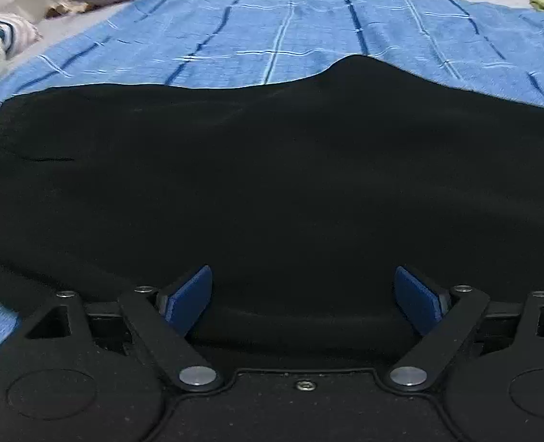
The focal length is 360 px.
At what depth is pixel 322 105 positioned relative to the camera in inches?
9.58

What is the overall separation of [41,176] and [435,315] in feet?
0.809

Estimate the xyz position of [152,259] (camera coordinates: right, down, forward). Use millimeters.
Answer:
(-58, 20, 167)

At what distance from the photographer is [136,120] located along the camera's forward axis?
24.8 cm

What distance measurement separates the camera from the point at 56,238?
0.176 m

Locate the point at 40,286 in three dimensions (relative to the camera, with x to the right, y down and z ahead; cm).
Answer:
(-12.0, 3.7, 15.6)

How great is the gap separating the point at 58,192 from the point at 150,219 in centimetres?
7.7

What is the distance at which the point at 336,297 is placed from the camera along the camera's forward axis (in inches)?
5.82

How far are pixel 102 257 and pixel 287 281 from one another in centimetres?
9.4

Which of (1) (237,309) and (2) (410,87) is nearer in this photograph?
(1) (237,309)

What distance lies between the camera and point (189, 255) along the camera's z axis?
6.62 inches

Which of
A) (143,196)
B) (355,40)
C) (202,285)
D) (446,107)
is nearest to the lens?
(202,285)

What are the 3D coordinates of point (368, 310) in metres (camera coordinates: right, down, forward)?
(0.039, 0.038, 0.142)

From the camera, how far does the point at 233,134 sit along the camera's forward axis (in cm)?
23.1

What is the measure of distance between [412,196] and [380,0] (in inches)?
19.98

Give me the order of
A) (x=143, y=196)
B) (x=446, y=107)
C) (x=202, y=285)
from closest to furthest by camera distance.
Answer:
(x=202, y=285)
(x=143, y=196)
(x=446, y=107)

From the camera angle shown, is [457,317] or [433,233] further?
[433,233]

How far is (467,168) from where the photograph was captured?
0.647 feet

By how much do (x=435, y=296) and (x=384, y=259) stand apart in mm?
56

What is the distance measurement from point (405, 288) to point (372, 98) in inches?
6.37

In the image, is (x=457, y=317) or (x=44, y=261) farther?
(x=44, y=261)

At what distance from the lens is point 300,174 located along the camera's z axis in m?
0.204

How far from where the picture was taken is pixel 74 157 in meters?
0.229
